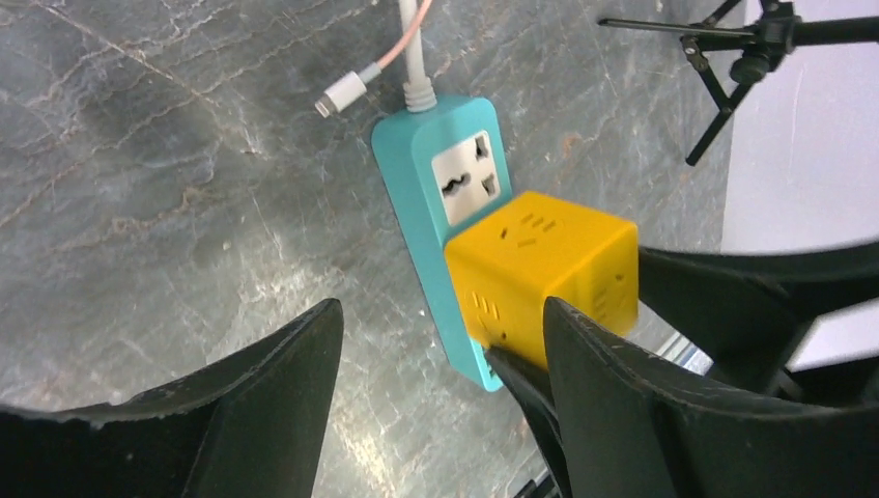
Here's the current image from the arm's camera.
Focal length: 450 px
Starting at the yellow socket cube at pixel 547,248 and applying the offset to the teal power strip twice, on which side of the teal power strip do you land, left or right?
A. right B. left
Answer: B
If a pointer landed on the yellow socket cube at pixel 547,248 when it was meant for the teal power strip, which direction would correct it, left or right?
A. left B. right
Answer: A
